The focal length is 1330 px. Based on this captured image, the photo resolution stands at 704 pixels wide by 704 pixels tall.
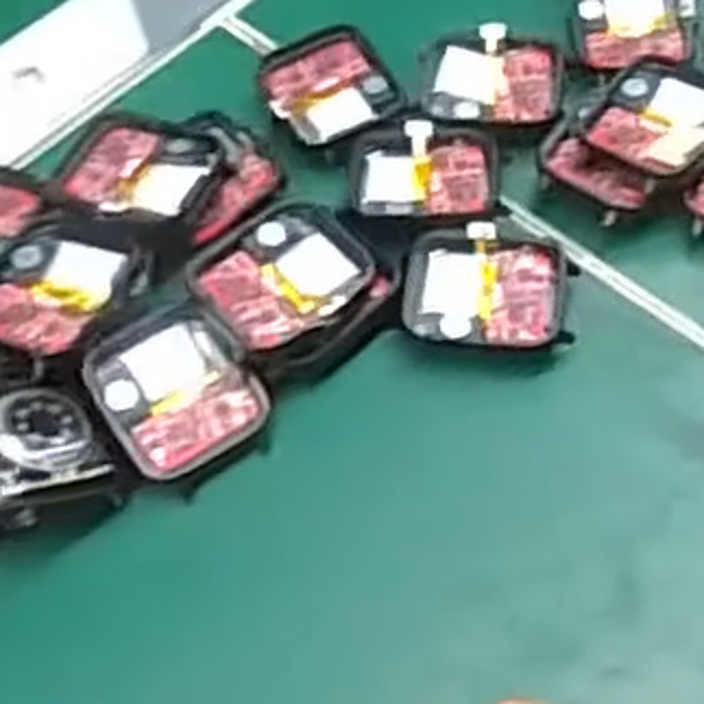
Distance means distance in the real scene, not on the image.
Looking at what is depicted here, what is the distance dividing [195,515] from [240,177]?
97 mm

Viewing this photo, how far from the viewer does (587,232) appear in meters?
0.37

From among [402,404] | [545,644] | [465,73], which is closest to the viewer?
[545,644]

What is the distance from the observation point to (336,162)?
38.9 centimetres

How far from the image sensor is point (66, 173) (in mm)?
384

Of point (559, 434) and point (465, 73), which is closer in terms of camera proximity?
point (559, 434)

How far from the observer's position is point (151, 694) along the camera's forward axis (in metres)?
0.33

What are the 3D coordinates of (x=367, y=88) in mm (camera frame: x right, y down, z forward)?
(5, -80, 403)

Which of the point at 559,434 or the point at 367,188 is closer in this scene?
the point at 559,434

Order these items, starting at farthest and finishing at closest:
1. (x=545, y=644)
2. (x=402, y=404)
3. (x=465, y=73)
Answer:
(x=465, y=73), (x=402, y=404), (x=545, y=644)

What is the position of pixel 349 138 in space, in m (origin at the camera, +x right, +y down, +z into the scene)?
(-0.001, -0.063, 0.393)

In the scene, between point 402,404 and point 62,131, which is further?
point 62,131

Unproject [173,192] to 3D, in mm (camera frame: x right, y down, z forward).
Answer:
(-49, -45, 376)

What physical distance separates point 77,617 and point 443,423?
0.10 m

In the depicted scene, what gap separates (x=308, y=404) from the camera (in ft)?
1.17

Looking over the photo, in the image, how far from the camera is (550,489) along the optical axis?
13.28 inches

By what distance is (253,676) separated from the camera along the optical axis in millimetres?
330

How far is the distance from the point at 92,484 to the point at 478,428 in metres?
0.10

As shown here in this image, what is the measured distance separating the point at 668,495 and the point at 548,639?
1.83 inches

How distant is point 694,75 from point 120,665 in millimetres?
224

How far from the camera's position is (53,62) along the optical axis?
424 millimetres

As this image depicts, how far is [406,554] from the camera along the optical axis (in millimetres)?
337

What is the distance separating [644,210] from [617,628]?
4.58 inches
